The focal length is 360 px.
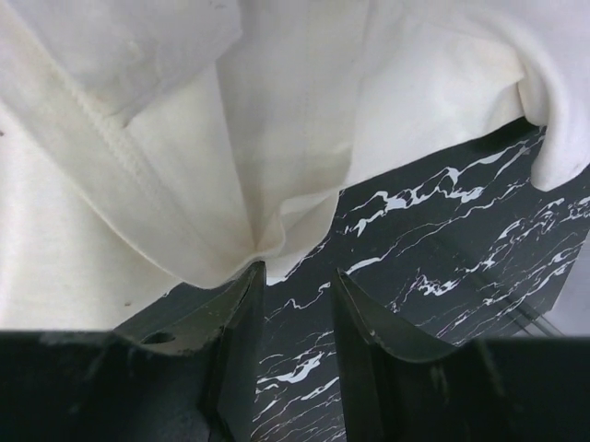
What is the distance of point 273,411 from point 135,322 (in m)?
0.188

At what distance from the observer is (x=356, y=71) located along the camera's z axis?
0.489 feet

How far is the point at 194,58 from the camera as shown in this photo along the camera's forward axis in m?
0.097

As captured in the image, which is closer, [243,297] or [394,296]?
[243,297]

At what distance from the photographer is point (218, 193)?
13.5 cm

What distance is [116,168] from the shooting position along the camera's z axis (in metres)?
0.109

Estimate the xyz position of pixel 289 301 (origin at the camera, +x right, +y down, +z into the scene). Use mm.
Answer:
(-6, 50, 238)

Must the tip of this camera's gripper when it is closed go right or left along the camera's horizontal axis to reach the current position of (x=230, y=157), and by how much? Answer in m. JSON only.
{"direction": "left", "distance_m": 0.023}

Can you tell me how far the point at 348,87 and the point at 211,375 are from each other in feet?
0.416

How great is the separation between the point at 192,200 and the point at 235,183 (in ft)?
0.059

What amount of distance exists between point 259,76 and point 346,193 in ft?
0.290

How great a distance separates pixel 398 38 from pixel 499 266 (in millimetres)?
284

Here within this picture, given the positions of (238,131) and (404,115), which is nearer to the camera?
(238,131)

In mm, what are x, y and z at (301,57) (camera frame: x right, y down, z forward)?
(1, -63, 136)

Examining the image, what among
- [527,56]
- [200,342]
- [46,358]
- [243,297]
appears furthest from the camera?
[527,56]

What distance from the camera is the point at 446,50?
0.158 metres

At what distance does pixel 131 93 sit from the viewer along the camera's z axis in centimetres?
8.8

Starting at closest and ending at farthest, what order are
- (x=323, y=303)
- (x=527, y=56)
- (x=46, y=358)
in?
(x=46, y=358)
(x=527, y=56)
(x=323, y=303)

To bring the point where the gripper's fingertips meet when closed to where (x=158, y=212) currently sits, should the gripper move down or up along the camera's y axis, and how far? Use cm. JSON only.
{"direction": "up", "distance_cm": 2.4}

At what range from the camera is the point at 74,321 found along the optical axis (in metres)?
0.124

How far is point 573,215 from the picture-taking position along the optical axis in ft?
1.186

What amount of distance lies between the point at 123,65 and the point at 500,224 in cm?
30.6

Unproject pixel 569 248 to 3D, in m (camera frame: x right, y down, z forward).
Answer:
(0.310, 0.027, 0.409)

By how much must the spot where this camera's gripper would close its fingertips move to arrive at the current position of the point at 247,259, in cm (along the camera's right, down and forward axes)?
(-2.1, -0.4, 0.9)

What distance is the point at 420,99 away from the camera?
16.9 cm

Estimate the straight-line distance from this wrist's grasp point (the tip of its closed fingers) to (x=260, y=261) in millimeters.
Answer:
18

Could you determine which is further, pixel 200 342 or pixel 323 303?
pixel 323 303
